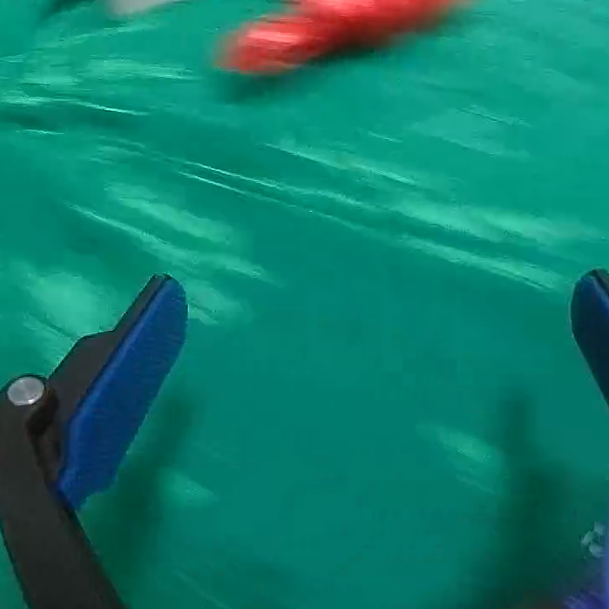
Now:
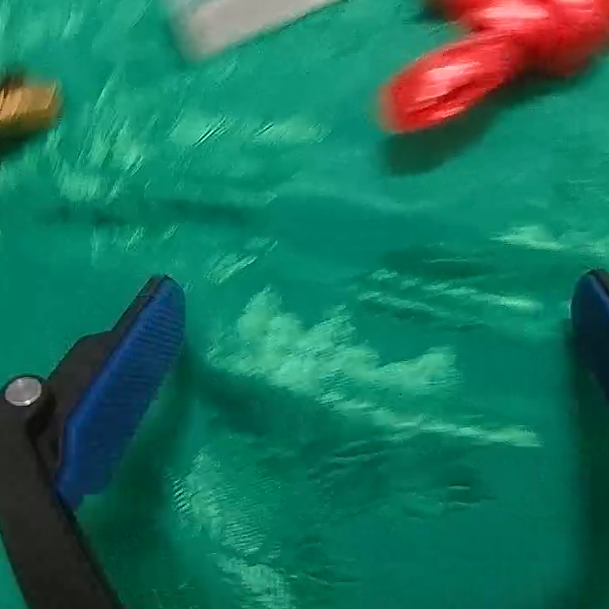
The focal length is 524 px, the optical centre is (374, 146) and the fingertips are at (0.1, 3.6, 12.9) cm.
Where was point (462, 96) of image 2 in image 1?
[280, 54]
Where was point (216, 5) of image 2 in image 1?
out of view
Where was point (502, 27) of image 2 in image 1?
[323, 8]
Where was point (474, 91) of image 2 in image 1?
[291, 52]
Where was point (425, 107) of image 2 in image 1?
[249, 60]
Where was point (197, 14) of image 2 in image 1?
out of view
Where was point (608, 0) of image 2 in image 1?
out of view
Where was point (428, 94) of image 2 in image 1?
[251, 50]
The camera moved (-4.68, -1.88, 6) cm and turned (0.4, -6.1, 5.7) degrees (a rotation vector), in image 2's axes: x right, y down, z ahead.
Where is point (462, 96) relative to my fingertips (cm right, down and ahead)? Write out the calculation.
Same point in image 1: (280, 54)
Lens distortion: small
Corrected for the turn = (280, 54) rotated by (-0.4, 6.1, -5.7) degrees = (328, 66)
Parallax in x = 328 − 462 = -134 px
Pixels from centre = 328 − 374 = -46 px
Depth = (focal length × move right − pixels from centre × move ahead) ÷ parallax = (524 × (-4.68) − (-46) × 6) ÷ (-134) = (-2452.32 − (-276)) ÷ (-134) = -2176.32 ÷ (-134) = 16.2 cm
Right of the camera = (x − centre x) × depth ÷ focal length = (462 − 374) × 16.2 ÷ 524 = 2.7 cm
Down from the camera = (y − centre y) × depth ÷ focal length = (96 − 146) × 16.2 ÷ 524 = -1.5 cm
From the fingertips = (right, down, depth) − fingertips = (2.7, -1.5, 16.2) − (0.1, 3.6, 12.9) = (2.6, -5.1, 3.3) cm
Is that point where the fingertips would close? no
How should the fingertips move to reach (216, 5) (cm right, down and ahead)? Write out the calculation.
Same point in image 1: out of view, so can't triangulate
Depth by eye ≈ 20.8 cm
Right of the camera ≈ -6.7 cm
Down from the camera ≈ -5.9 cm
From the fingertips = (right, down, depth) − fingertips = (-6.7, -5.9, 20.8) − (0.1, 3.6, 12.9) = (-6.8, -9.5, 7.9) cm
Is that point where the fingertips would close? no
